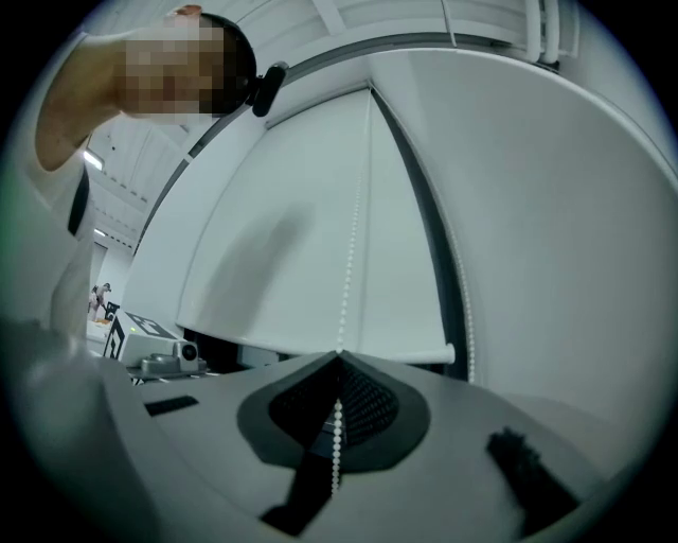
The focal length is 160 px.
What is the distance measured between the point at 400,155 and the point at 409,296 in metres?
0.32

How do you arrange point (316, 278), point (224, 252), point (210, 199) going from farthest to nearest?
point (210, 199) > point (224, 252) > point (316, 278)

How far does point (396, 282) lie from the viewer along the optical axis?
21.1cm

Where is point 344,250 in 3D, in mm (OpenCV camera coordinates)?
(8, -34, 263)

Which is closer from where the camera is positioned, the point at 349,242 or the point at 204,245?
the point at 349,242

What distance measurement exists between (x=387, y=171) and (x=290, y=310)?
0.32m

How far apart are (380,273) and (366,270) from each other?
0.02 meters

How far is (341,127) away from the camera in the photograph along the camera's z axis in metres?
0.45

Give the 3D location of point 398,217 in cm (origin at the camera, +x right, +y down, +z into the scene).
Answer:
(9.5, -8.7, 24.4)

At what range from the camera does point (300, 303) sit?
250mm

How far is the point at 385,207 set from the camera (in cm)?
26.0

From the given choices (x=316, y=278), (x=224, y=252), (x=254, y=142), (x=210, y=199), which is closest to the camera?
(x=316, y=278)

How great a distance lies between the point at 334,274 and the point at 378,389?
200 millimetres

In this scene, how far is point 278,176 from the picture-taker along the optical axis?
0.45m

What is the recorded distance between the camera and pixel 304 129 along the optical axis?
0.57 meters

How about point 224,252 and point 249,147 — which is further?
point 249,147

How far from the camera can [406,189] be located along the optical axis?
25.9 centimetres

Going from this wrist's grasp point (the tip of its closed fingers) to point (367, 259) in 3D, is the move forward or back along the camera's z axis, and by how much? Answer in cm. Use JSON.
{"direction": "forward", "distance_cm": 13.5}

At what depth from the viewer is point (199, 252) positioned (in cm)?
47.8

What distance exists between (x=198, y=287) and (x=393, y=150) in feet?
2.16

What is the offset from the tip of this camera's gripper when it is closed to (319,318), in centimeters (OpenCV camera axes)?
(-2.4, 1.8, 12.7)

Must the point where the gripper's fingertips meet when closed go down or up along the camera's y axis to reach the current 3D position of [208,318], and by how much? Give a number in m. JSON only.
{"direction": "down", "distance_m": 0.066}

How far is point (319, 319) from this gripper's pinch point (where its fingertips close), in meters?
0.13

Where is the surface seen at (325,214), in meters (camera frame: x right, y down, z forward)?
(-0.029, -0.113, 0.306)

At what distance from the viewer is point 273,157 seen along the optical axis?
54.1 cm

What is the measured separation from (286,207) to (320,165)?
0.490 ft
